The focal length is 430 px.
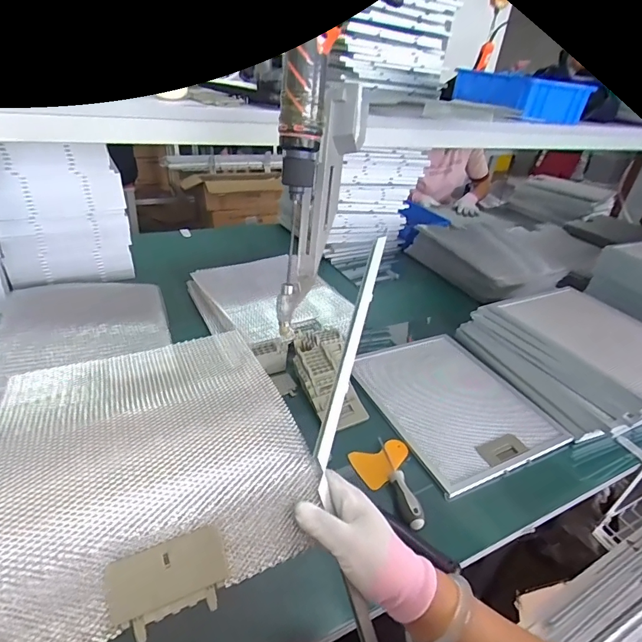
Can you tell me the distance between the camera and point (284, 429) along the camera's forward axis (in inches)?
16.71

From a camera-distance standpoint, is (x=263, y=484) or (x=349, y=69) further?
(x=349, y=69)

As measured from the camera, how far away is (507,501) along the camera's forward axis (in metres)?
0.842

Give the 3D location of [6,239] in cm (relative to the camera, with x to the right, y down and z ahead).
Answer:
(-65.3, -17.0, 88.9)

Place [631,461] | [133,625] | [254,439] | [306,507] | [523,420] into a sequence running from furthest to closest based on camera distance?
[523,420]
[631,461]
[254,439]
[306,507]
[133,625]

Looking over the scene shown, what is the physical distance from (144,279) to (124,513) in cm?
81.9

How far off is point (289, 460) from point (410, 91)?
99.7cm

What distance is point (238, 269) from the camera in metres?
0.989

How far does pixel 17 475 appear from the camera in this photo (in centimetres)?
36.5

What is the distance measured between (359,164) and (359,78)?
0.209 metres

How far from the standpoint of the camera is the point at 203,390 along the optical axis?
475 mm

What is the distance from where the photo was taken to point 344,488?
392 millimetres

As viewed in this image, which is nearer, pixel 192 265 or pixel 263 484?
pixel 263 484

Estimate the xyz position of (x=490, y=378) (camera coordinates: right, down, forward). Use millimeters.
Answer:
(343, 117, 870)

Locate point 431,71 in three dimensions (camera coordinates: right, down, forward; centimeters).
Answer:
(27.5, -62.5, 107.2)

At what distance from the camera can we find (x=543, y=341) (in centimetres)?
79.2

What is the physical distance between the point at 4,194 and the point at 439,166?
5.607 ft

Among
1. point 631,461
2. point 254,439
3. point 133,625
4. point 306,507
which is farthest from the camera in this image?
point 631,461

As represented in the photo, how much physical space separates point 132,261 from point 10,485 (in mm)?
765

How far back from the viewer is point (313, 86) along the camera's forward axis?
0.336m

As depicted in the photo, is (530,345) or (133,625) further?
(530,345)

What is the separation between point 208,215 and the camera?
8.632 feet

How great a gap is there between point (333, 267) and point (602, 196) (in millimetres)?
1452
